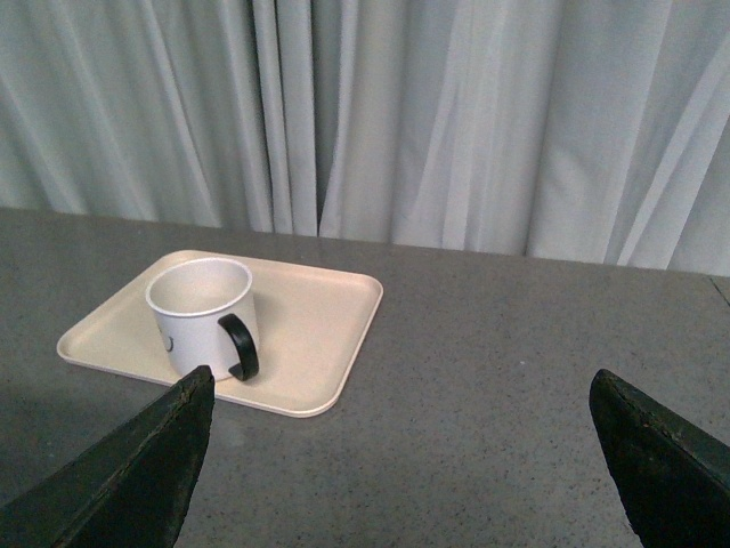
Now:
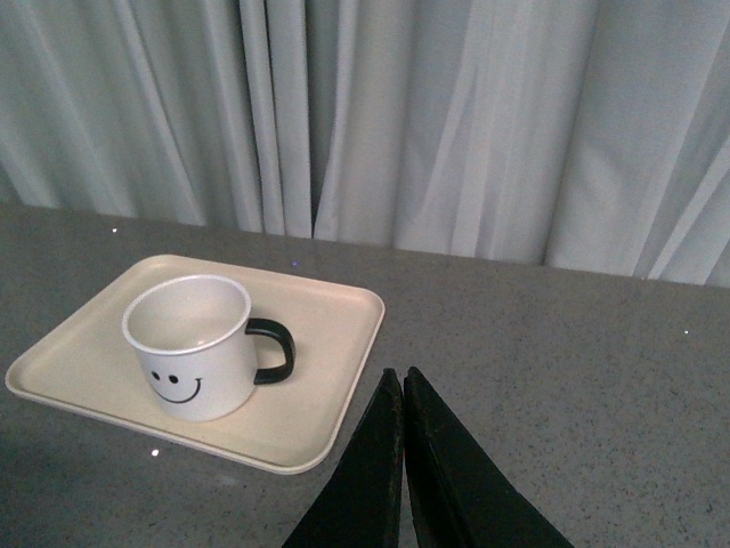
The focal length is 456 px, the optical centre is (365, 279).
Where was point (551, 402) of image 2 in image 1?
[527, 363]
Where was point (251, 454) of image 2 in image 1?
[270, 404]
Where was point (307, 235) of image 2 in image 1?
[313, 234]
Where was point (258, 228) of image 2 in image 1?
[269, 229]
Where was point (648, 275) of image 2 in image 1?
[617, 262]
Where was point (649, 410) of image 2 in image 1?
[611, 368]
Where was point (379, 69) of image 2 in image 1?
[375, 84]
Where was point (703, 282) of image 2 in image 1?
[665, 267]
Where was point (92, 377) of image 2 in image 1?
[129, 348]
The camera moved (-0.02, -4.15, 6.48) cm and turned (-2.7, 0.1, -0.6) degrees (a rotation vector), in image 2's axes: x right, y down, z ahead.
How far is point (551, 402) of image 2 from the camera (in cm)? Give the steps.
In image 1: (527, 363)
Lens distortion: small
Corrected for the turn = (527, 363) rotated by (2.7, -0.1, 0.6) degrees = (524, 343)
Disparity in y = 343 - 402 = -59 px
Pixels from centre = 343 - 279 = 64 px
Depth = (focal length × move down - pixels from centre × move ahead) / disparity = (456 × (-4.15) - 64 × 6.48) / (-59) = (-1892.4 - 414.72) / (-59) = -2307.12 / (-59) = 39.1 cm
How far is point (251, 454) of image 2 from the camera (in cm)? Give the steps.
In image 1: (270, 404)
Lens distortion: small
Corrected for the turn = (270, 404) rotated by (2.7, -0.1, 0.6) degrees = (269, 380)
Disparity in y = 380 - 454 = -74 px
Pixels from centre = 380 - 279 = 101 px
Depth = (focal length × move down - pixels from centre × move ahead) / disparity = (456 × (-4.15) - 101 × 6.48) / (-74) = (-1892.4 - 654.48) / (-74) = -2546.88 / (-74) = 34.4 cm
